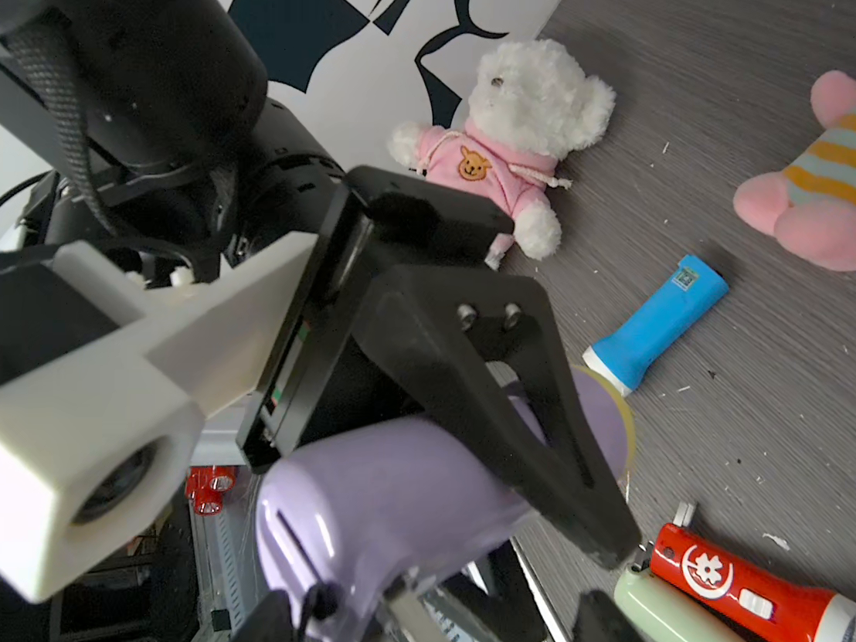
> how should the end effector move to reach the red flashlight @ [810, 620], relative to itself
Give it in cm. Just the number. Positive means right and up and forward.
[20.5, -18.7, 13.1]
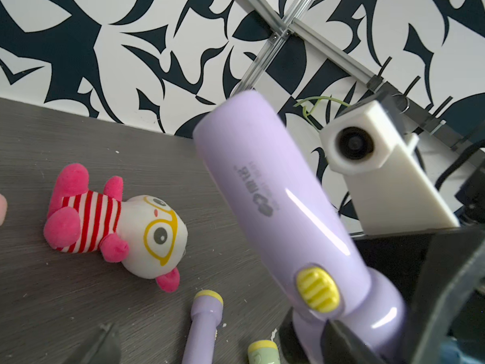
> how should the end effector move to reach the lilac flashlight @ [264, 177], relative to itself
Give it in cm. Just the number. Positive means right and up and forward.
[1.7, 4.6, 2.6]
